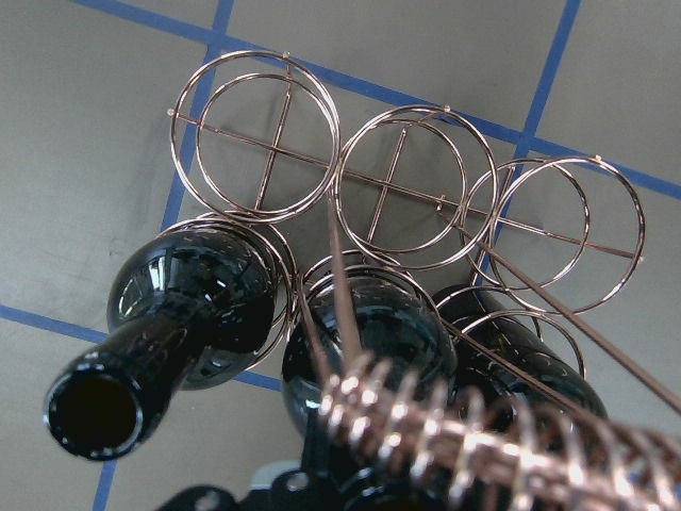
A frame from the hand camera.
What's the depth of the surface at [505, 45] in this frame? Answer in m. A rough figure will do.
0.35 m
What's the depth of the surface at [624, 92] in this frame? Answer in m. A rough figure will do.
0.36 m
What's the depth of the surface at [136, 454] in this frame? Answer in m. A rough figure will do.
0.40 m
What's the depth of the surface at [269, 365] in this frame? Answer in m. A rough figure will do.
0.39 m
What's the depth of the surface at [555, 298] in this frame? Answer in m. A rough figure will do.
0.39 m
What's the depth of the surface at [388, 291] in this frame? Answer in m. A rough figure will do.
0.20 m
